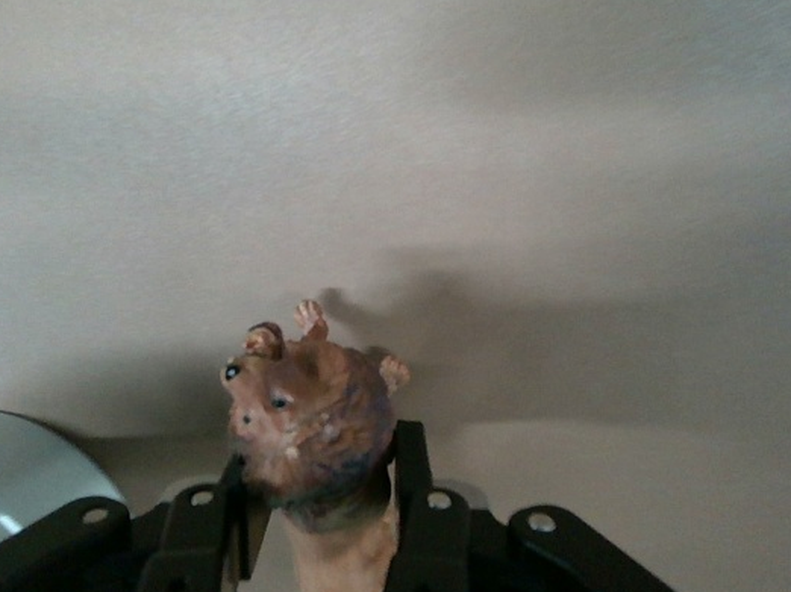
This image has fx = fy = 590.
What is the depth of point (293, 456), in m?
0.11
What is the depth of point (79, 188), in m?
0.19
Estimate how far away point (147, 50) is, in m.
0.17
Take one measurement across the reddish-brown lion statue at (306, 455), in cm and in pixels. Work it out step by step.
Actual size ≈ 3.4 cm
Edges: (234, 451), (387, 461)
Size in pixels = sqrt((387 - 234)^2 + (461 - 451)^2) = 153 px
